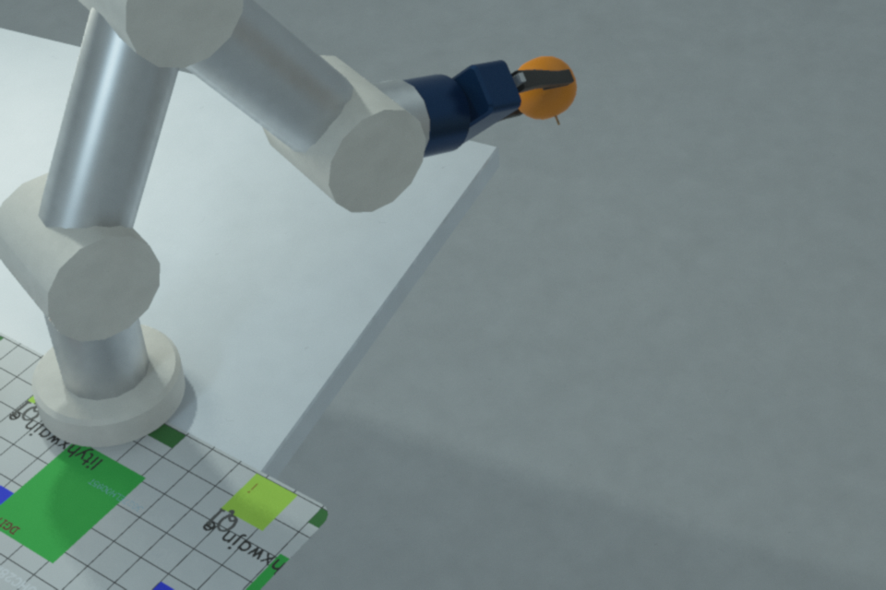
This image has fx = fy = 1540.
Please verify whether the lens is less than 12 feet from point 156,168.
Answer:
yes
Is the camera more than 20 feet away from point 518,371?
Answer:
no
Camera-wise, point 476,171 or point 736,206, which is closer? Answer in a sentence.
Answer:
Depth-wise, of point 476,171 and point 736,206, the nearer is point 476,171.
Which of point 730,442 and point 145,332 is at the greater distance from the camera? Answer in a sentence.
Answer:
Of point 730,442 and point 145,332, the one with the larger depth is point 730,442.
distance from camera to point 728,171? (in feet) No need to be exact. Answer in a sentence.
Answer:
In camera coordinates, point 728,171 has a depth of 10 feet.
